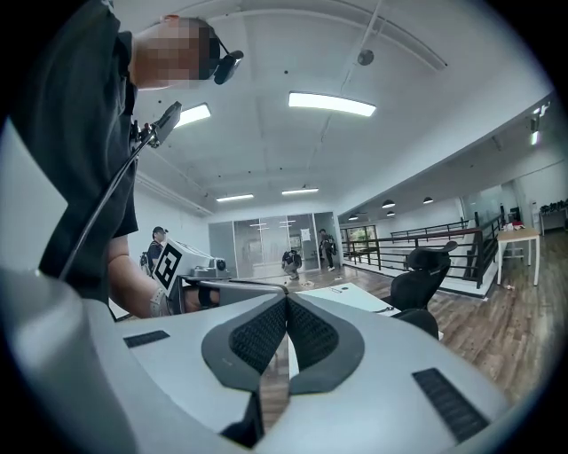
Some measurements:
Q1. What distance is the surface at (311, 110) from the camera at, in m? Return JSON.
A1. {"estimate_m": 2.18}

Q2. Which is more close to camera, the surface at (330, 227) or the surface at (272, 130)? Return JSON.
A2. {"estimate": "surface at (272, 130)"}

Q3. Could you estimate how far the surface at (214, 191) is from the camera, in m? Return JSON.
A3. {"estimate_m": 4.77}

